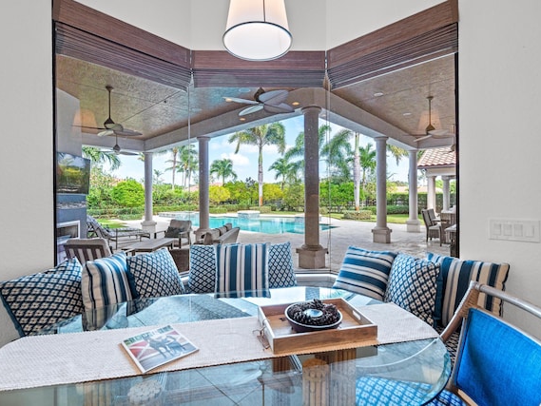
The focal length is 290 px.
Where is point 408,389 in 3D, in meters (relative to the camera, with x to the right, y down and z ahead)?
(0.50, 0.68, 1.08)

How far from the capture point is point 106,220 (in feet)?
8.05

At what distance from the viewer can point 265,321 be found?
4.10 ft

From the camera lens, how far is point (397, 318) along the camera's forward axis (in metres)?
1.47

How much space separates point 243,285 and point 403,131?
1.95 meters

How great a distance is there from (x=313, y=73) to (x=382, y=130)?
0.88 m

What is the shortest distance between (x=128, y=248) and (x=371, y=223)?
230 centimetres

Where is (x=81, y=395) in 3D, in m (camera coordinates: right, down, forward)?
(-0.60, 0.61, 0.92)

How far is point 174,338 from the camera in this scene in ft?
4.00

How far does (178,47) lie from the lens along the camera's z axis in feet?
8.52

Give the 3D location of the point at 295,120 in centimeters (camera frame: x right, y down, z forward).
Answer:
(31, -103, 367)

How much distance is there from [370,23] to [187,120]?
1.86 meters

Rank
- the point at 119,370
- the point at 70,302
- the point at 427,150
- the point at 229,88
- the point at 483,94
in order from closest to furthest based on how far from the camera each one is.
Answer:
the point at 119,370, the point at 70,302, the point at 483,94, the point at 427,150, the point at 229,88

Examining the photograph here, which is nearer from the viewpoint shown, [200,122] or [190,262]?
[190,262]

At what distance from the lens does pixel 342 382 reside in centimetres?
105

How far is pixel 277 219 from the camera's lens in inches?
146

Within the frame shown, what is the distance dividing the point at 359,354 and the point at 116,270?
157 cm

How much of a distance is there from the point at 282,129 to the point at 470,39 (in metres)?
2.05

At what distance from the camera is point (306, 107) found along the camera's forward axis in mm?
3624

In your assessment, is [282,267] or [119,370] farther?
[282,267]

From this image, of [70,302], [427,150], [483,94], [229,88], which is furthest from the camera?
[229,88]

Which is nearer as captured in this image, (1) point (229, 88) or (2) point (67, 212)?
(2) point (67, 212)

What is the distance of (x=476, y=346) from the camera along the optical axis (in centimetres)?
116
